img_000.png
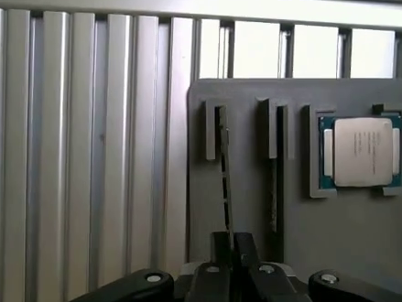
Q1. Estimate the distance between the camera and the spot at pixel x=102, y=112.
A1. around 234 millimeters

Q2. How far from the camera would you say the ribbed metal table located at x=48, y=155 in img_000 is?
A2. around 231 millimeters

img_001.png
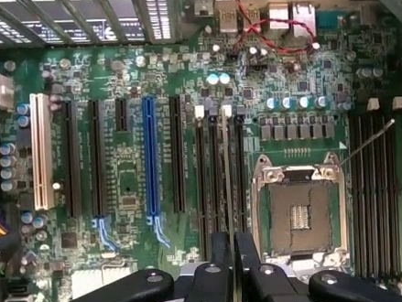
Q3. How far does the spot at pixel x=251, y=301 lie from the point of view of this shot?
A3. around 111 millimeters

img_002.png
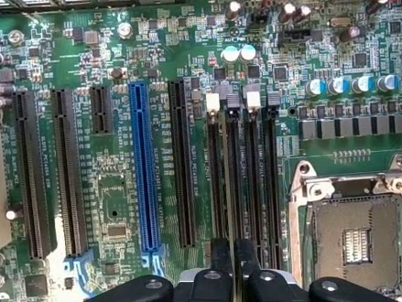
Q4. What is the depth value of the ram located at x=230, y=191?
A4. around 200 millimeters

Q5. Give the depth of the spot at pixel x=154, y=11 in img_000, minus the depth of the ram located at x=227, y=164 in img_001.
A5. -50 millimeters

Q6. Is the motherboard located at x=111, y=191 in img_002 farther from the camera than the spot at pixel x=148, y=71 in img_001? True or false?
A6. false

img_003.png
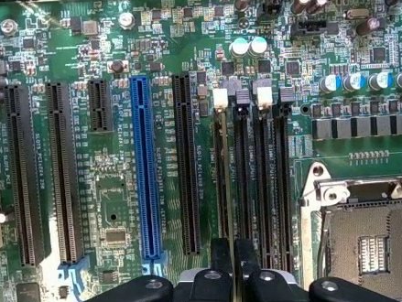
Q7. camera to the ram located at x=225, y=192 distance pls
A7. around 185 millimeters

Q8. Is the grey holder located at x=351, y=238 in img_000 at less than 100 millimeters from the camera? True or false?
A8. false

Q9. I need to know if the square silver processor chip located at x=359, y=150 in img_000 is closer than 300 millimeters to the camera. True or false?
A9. true

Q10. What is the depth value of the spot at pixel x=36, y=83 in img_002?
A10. around 197 millimeters

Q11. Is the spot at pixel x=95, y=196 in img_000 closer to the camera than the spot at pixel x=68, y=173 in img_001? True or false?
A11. true

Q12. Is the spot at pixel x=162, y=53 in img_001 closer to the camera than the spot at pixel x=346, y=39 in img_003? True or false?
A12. false

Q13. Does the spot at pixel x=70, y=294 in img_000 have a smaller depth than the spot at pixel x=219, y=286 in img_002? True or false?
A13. false

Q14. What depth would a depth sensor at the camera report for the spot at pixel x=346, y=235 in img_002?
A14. around 206 millimeters

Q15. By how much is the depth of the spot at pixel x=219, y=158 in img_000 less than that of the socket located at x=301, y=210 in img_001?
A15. 61 millimeters

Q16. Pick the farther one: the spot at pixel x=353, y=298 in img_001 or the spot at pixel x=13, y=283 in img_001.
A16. the spot at pixel x=13, y=283 in img_001

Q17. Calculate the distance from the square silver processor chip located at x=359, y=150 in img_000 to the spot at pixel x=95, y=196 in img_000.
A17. around 169 millimeters

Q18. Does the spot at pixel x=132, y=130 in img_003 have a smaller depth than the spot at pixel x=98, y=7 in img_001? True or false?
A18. true

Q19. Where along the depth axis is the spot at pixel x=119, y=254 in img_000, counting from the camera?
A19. around 235 millimeters

